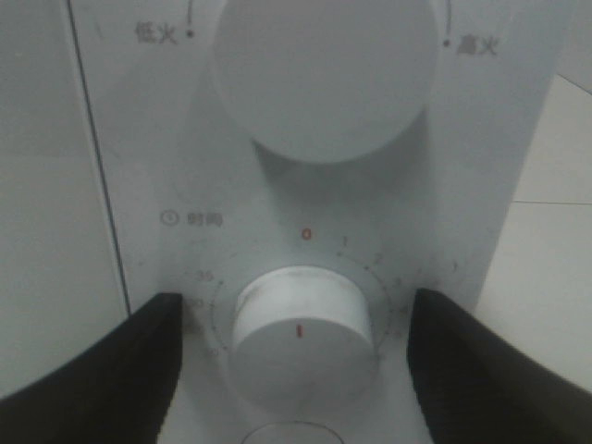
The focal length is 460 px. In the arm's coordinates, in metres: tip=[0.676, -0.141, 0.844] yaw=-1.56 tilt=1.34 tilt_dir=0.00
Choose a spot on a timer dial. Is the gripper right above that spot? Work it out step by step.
Timer dial: pixel (302, 337)
Spot straight below the gripper: (296, 324)
Gap right in the image ≈ 0.000 m
Gap up in the image ≈ -0.012 m
Image right, in the arm's axes = (cos(yaw), sin(yaw)) = (cos(-1.56), sin(-1.56)) = (0.011, -1.000)
Image up, in the arm's axes = (-sin(yaw), cos(yaw)) = (1.000, 0.011)
Move = gap right · image right + gap up · image up = 0.000 · (0.011, -1.000) + (-0.012) · (1.000, 0.011) = (-0.012, 0.000) m
New position = tip + move = (0.676, -0.141) + (-0.012, 0.000) = (0.664, -0.141) m
Length of the move = √((-0.012)² + 0.000²) = 0.012 m
Lined up (within 0.02 m)? 0.012 < 0.02, so yes
